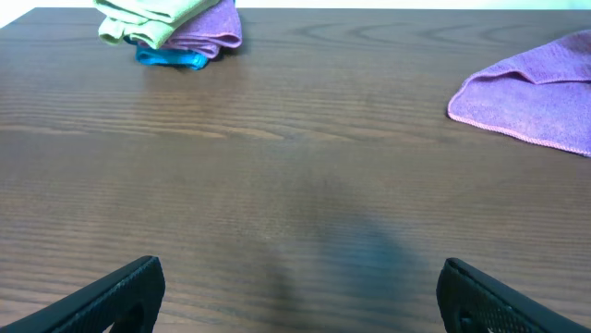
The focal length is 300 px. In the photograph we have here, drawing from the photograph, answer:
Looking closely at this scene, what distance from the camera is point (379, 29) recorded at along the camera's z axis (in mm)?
485

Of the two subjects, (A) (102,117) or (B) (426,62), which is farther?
(B) (426,62)

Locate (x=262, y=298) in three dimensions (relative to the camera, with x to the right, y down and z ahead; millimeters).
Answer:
(-25, 92, 210)

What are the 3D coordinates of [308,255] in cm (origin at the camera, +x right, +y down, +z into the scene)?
(0.8, 6.8, 23.0)

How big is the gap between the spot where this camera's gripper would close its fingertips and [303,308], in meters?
0.126

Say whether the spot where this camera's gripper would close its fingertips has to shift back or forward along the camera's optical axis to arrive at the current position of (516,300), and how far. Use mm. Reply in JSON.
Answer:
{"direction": "back", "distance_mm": 29}

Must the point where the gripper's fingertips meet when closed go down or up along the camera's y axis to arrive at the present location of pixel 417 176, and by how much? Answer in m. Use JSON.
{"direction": "up", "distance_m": 0.025}

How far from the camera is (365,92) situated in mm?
369

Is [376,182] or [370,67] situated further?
[370,67]

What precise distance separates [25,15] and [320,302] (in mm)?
724

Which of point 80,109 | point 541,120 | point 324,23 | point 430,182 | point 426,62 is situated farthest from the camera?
point 324,23

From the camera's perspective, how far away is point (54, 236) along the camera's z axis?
24.4cm

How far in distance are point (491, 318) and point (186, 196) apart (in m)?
0.247

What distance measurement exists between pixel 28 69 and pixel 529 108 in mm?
658

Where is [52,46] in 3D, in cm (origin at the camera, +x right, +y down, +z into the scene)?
(-38.7, -18.9, 46.6)

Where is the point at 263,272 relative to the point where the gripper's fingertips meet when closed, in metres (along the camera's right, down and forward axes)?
(-0.025, 0.044, 0.127)

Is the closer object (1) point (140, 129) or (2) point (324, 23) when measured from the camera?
(1) point (140, 129)

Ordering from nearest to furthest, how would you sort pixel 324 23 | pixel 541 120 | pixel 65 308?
pixel 65 308 < pixel 541 120 < pixel 324 23

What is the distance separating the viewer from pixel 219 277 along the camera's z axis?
22.0 centimetres

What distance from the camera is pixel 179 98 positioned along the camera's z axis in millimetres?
369

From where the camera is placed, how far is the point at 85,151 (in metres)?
0.311

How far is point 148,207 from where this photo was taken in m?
0.262

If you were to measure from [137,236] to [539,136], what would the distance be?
0.400m

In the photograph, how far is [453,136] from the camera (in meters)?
0.315

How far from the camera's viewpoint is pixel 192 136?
0.322m

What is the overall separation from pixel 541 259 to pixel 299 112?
25.6cm

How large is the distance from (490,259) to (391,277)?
0.079 metres
